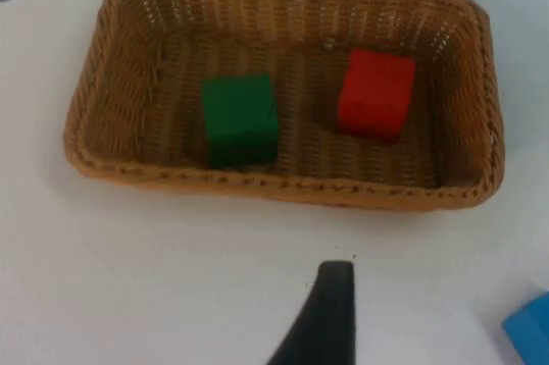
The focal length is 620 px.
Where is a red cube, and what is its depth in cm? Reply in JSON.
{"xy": [378, 87], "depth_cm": 45.2}
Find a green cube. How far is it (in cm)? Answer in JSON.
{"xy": [239, 105], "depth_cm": 43.4}
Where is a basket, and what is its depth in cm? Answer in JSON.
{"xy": [180, 25], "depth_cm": 51.8}
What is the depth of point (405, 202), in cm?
40.8
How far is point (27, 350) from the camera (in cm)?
39.7
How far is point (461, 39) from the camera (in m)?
0.502
